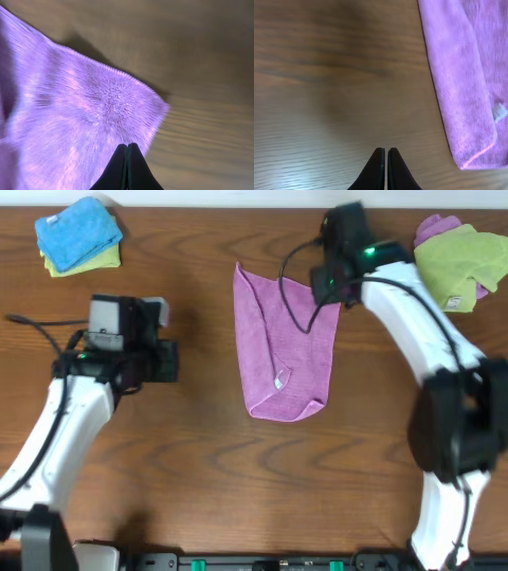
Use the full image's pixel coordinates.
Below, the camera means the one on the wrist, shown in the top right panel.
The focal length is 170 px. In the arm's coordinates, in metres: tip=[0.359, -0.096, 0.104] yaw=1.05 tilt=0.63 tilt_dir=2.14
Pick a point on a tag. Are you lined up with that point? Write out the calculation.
Tag: pixel (501, 111)
Going straight down, the gripper lands at: (353, 131)
Offset right in the picture ~ 0.231 m
Offset up in the picture ~ 0.027 m
Picture right, in the arm's axes = (cos(yaw), sin(yaw)) = (cos(1.05), sin(1.05)) = (0.498, 0.867)
Picture up, in the arm's axes = (-sin(yaw), cos(yaw)) = (-0.867, 0.498)
Move = offset right * picture right + offset up * picture up = 0.231 * (0.498, 0.867) + 0.027 * (-0.867, 0.498) = (0.092, 0.214) m
New position = tip + move = (0.359, -0.096) + (0.092, 0.214) = (0.451, 0.118) m
Distance to move = sqrt(0.092**2 + 0.214**2) = 0.233 m
Lined up (within 0.02 m)? 0.233 >= 0.02, so no
